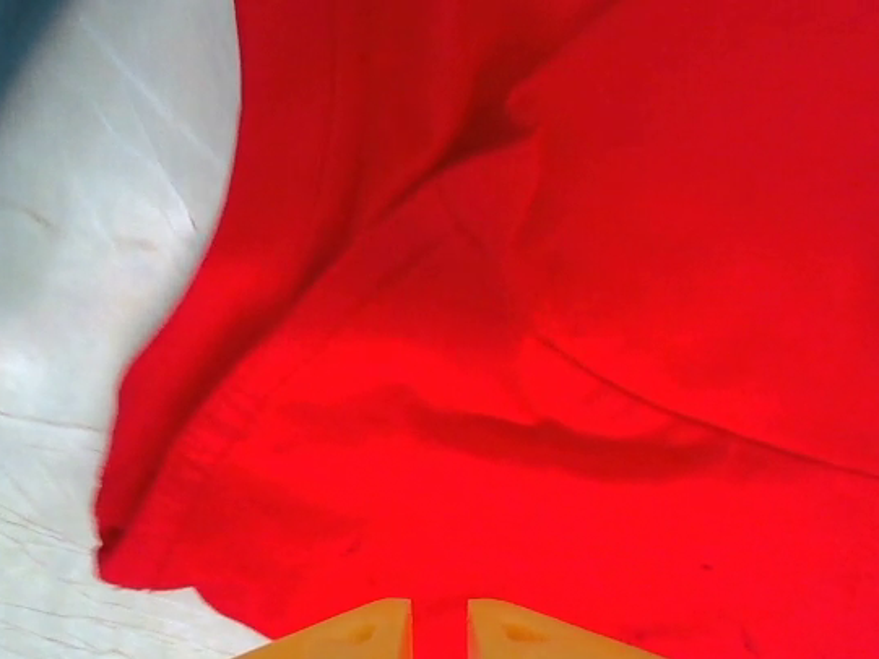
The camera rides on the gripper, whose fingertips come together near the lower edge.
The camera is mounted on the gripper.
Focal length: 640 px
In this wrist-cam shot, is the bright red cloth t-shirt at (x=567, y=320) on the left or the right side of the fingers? Looks like right.
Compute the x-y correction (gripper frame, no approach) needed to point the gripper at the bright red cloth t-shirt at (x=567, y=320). It's 2.9 centimetres right and 2.5 centimetres up in the gripper's frame.
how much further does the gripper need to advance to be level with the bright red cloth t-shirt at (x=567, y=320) It's 6.6 centimetres.
